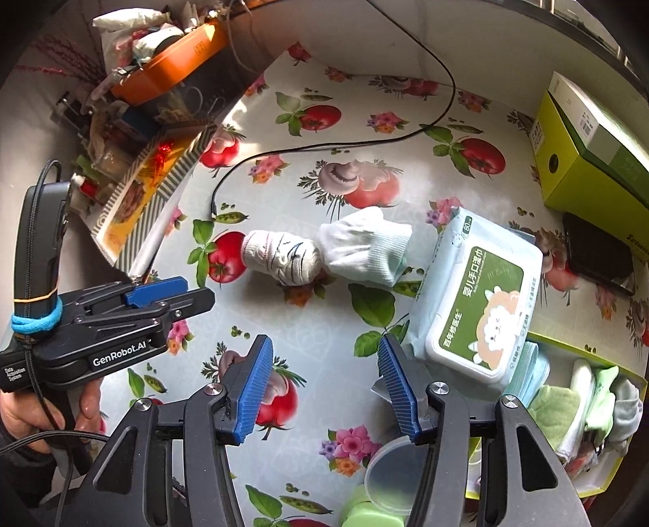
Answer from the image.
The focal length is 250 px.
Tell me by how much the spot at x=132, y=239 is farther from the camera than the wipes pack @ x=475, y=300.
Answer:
Relative to the camera, the spot at x=132, y=239 is deeper than the wipes pack @ x=475, y=300 by 186 mm.
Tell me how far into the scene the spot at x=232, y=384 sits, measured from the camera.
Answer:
The estimated depth of the spot at x=232, y=384 from the camera is 80 mm.
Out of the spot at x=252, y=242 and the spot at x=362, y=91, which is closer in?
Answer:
Between the spot at x=252, y=242 and the spot at x=362, y=91, the one that comes first in depth is the spot at x=252, y=242.
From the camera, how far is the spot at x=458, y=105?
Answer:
In camera coordinates, the spot at x=458, y=105 has a depth of 287 mm.
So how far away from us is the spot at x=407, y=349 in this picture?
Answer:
As far as I can tell, the spot at x=407, y=349 is 162 mm from the camera.
